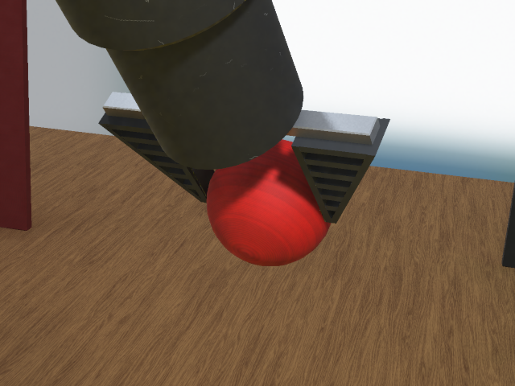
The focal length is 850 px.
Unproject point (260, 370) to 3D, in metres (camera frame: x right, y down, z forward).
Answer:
(0.008, 0.486, 2.324)

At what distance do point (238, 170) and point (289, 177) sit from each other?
0.022 metres

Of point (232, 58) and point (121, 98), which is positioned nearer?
point (232, 58)

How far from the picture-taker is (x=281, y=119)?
0.310 meters

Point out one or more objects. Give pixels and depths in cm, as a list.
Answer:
- ball (265, 209): 34.8 cm

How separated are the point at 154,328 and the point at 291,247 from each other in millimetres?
2218

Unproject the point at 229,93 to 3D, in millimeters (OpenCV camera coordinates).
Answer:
(-9, -34, 289)

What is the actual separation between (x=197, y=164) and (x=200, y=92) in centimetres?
3.8

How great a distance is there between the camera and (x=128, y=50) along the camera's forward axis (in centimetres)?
26.7

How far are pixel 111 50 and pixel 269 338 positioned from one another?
7.456ft

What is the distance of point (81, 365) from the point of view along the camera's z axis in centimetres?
229.1

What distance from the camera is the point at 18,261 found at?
9.593 feet

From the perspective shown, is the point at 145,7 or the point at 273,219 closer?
the point at 145,7

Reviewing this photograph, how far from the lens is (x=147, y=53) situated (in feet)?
0.897

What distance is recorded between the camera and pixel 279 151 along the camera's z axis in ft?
1.175

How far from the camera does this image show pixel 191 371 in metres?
2.297

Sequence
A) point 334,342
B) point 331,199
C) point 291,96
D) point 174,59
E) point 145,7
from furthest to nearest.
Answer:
point 334,342, point 331,199, point 291,96, point 174,59, point 145,7

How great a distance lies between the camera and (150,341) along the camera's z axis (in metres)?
2.442
